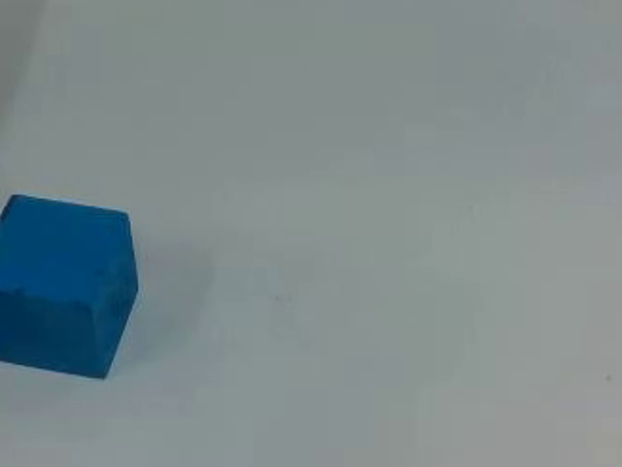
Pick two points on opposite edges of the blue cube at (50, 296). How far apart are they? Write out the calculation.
Real size ≈ 6.8 cm
Opposite edges: (38, 367), (67, 201)
Apparent size = √((67 − 38)² + (367 − 201)²) = 169 px
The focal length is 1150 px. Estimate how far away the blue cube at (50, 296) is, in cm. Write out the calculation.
Depth = focal length × real size ÷ apparent size = 1150 × 6.8 ÷ 169 = 46.3 cm
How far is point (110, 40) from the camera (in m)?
0.602
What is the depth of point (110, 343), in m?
0.465
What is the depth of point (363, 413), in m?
0.456
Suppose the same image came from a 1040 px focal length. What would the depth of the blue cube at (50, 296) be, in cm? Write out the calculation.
Depth = focal length × real size ÷ apparent size = 1040 × 6.8 ÷ 169 = 41.8 cm
